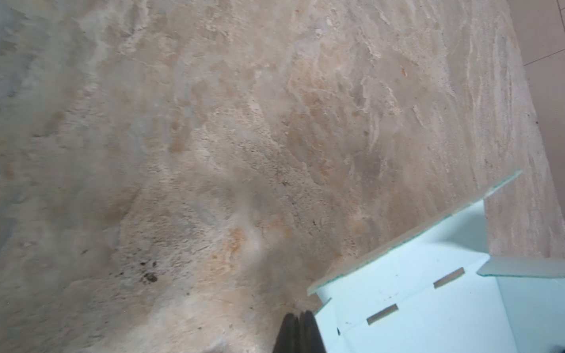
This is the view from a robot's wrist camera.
From where the camera stands, is the point at <155, 186> or the point at <384, 200> closer? Answer: The point at <155, 186>
farther from camera: the point at <319, 206> than the point at <28, 77>? Write 1 for yes and 0 for no. Answer: 1
What depth does the camera see the point at <266, 164> at? Roughly is fine. Answer: 17 centimeters
Camera-to-point at <387, 291> range? Roughly is fine. Answer: 15 centimeters
Find the distance between the point at <191, 327> and the camera. Roughly is fine. Answer: 14 centimeters
